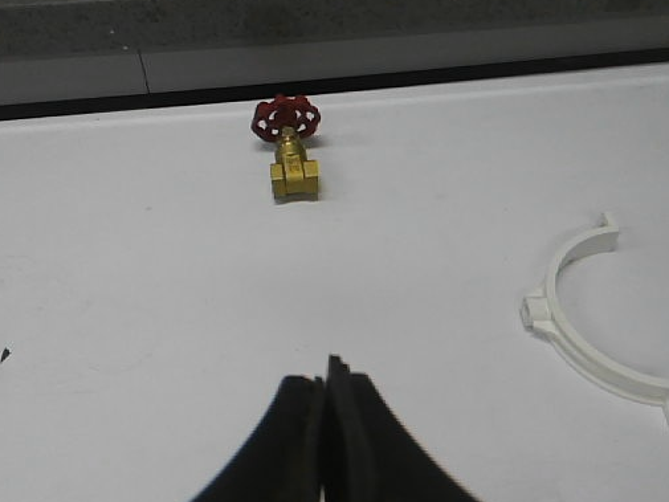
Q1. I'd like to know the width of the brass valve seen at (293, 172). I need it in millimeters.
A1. 31 millimeters

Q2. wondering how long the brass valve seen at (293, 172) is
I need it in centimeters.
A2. 5.2 centimeters

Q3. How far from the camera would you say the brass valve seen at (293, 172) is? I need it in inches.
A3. 18.1 inches

